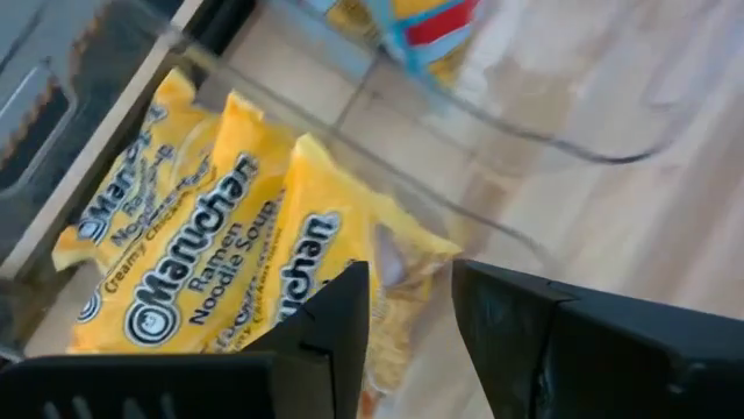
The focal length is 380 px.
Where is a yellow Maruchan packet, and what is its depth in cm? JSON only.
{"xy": [171, 290], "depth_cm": 17.1}
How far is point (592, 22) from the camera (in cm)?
26.4
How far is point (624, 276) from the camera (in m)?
0.250
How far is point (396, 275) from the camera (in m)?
0.203
